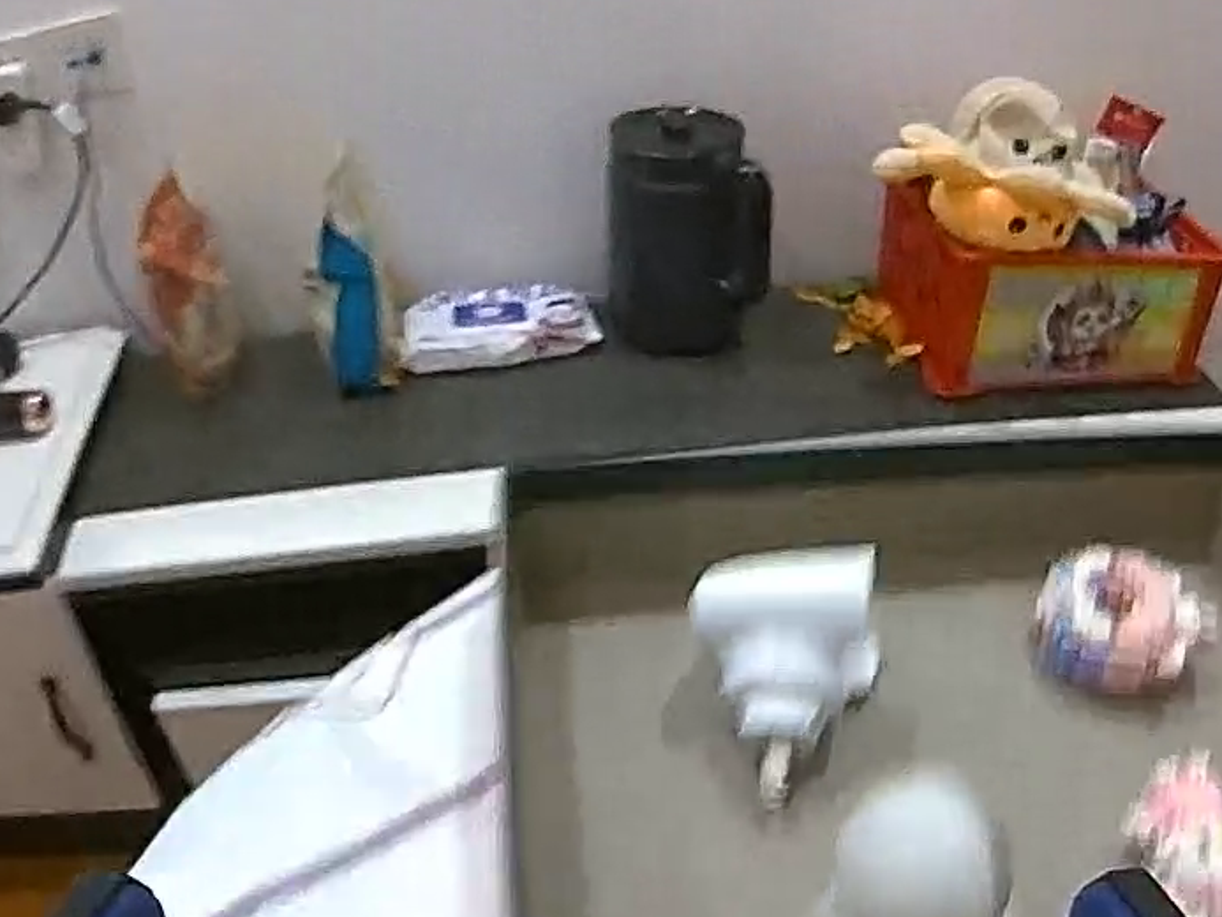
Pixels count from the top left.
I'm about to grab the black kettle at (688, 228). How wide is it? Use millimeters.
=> About 157 mm.
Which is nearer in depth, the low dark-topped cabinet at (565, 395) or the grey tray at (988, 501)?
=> The grey tray, it seems.
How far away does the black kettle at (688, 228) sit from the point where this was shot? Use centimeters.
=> Close to 97.0 cm.
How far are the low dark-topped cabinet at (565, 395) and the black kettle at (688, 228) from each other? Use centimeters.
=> Roughly 19.7 cm.
